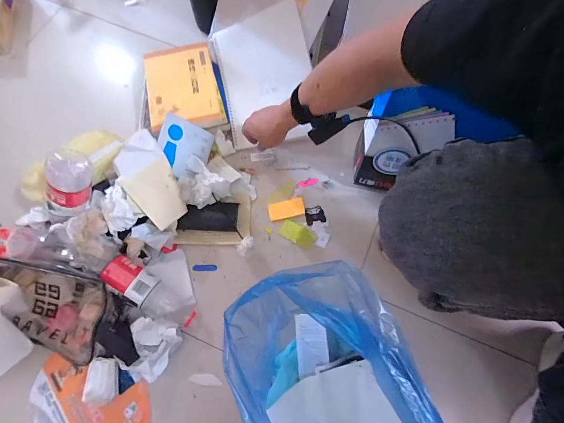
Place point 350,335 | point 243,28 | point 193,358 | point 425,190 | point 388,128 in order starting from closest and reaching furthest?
point 425,190, point 350,335, point 388,128, point 193,358, point 243,28

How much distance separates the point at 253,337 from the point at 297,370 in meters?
0.156

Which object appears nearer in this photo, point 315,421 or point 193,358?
point 315,421

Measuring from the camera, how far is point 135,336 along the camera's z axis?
21.39 inches

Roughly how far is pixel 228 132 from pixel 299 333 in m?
0.447

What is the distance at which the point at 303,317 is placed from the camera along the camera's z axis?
0.463 m

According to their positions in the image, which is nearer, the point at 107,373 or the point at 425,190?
the point at 425,190

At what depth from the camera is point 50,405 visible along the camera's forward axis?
0.538 meters

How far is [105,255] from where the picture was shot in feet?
1.964

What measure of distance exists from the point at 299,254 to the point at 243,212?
0.144m

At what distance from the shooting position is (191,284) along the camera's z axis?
620 mm

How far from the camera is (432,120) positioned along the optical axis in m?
0.485

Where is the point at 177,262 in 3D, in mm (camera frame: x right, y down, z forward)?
(-208, 102, 631)

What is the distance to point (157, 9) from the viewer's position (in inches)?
30.06

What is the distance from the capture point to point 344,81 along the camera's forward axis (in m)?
0.410

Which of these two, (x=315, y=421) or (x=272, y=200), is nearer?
(x=315, y=421)

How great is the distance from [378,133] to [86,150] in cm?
54.1

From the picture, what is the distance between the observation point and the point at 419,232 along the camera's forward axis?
9.90 inches

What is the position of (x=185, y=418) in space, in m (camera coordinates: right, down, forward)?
(-0.166, 0.357, 0.550)

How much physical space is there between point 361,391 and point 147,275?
39.6 centimetres

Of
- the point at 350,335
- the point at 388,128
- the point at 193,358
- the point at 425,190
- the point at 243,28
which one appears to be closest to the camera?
the point at 425,190

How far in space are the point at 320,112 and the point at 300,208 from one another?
0.233 metres

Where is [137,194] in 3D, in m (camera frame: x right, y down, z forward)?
(-0.256, -0.031, 0.563)
